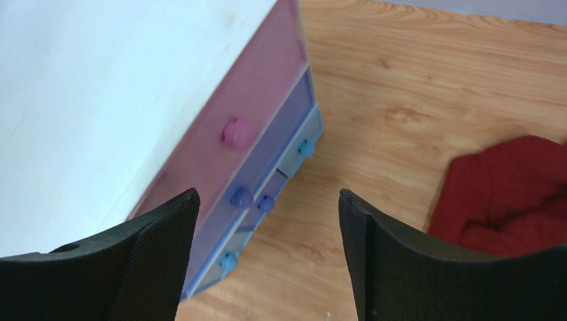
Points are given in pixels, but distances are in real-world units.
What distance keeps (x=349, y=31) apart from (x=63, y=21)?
0.323m

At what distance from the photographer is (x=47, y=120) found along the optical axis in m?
0.148

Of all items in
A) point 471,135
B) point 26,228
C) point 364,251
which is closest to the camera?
point 364,251

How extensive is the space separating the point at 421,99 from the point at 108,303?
0.366m

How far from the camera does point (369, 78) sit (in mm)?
365

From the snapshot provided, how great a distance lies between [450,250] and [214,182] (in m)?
0.139

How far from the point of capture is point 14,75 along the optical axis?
0.522 feet

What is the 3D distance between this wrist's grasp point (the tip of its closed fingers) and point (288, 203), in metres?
0.209

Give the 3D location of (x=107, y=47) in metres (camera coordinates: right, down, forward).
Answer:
(-0.091, -0.058, 0.150)

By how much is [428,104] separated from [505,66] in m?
0.098

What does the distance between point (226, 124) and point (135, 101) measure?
0.046 m

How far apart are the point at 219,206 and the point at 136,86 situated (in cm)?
11.0

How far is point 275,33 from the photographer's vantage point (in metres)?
0.154

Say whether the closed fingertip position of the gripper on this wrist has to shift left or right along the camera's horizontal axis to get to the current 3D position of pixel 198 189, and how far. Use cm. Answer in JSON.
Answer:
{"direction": "left", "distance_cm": 4.2}

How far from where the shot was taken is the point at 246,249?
0.353 meters

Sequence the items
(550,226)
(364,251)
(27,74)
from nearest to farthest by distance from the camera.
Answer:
(364,251) → (27,74) → (550,226)

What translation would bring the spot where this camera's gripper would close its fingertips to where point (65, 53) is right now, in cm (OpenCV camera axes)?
(-11.1, -7.7, 0.6)

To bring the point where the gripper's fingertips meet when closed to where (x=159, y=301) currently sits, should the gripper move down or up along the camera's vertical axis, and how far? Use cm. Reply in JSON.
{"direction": "down", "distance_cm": 3.1}

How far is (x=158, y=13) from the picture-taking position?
0.148 metres

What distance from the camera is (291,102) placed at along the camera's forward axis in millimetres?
228

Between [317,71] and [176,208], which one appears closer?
[176,208]

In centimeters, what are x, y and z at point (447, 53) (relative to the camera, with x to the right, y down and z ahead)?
(20.6, -13.0, 35.2)

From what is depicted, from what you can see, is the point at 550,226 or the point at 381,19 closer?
the point at 550,226

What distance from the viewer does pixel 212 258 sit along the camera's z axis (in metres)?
0.271

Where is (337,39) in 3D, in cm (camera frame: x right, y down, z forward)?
(7.6, -16.1, 38.5)

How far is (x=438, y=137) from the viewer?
33.5 centimetres
